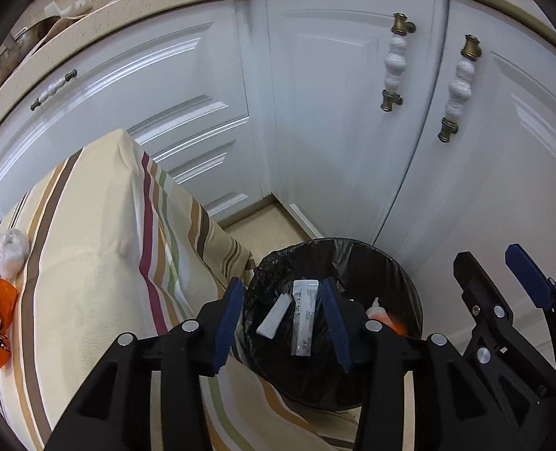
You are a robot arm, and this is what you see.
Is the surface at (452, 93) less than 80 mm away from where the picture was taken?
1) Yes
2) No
2) No
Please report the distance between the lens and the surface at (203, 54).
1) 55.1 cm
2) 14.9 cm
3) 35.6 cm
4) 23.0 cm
3) 35.6 cm
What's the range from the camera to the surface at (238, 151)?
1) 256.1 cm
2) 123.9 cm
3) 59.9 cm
3) 59.9 cm
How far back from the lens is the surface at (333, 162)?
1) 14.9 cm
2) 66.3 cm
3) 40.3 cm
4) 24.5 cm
3) 40.3 cm
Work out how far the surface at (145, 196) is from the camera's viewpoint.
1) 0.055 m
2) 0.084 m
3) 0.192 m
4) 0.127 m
3) 0.192 m
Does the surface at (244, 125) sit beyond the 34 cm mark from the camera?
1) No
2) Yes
2) Yes
